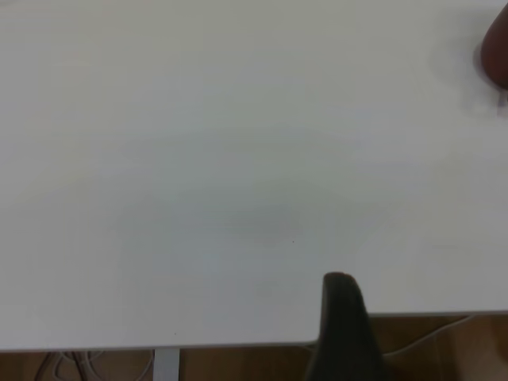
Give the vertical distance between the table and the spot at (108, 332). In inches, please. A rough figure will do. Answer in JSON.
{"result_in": 0}
